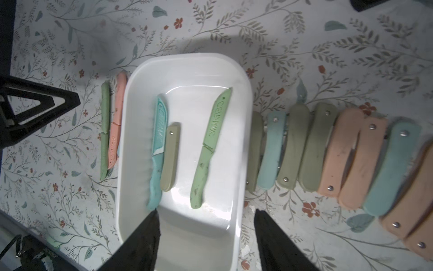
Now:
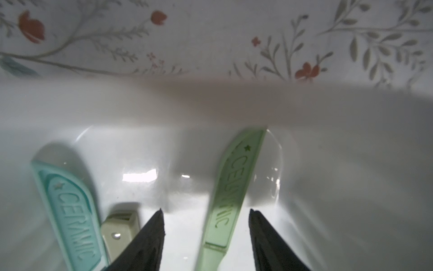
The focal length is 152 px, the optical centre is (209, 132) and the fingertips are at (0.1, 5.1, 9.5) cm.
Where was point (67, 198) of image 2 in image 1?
[161, 112]
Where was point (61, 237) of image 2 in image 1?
[154, 129]
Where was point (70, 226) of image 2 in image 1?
[158, 125]
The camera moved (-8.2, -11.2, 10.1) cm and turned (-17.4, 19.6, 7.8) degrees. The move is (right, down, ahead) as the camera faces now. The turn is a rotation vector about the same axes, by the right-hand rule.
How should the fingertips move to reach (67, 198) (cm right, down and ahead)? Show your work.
In image 1: (161, 112)
Lens distortion: small
Corrected for the turn = (161, 112) rotated by (17.4, -19.6, -7.8) degrees = (78, 65)
Parallax in y = 65 - 198 = -133 px
Pixels from centre = 65 - 132 = -67 px
Depth = (focal length × move down - pixels from centre × move ahead) / parallax = (152 × (-11.2) - (-67) × 10.1) / (-133) = (-1702.4 - (-676.7)) / (-133) = -1025.7 / (-133) = 7.7 cm
Right of the camera ≈ -7.2 cm
Down from the camera ≈ 3.1 cm
Offset = (right, down, depth) - fingertips = (-7.2, 3.1, 7.7) - (0.1, 5.1, 9.5) = (-7.3, -2.0, -1.8) cm
Would closing now pinch that exact spot? no
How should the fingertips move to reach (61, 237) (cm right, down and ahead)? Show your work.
In image 1: (154, 129)
Lens distortion: small
Corrected for the turn = (154, 129) rotated by (17.4, -19.6, -7.8) degrees = (75, 89)
Parallax in y = 89 - 237 = -148 px
Pixels from centre = 89 - 132 = -43 px
Depth = (focal length × move down - pixels from centre × move ahead) / parallax = (152 × (-11.2) - (-43) × 10.1) / (-148) = (-1702.4 - (-434.3)) / (-148) = -1268.1 / (-148) = 8.6 cm
Right of the camera ≈ -8.4 cm
Down from the camera ≈ 5.6 cm
Offset = (right, down, depth) - fingertips = (-8.4, 5.6, 8.6) - (0.1, 5.1, 9.5) = (-8.5, 0.5, -0.9) cm
Would closing now pinch that exact spot? no
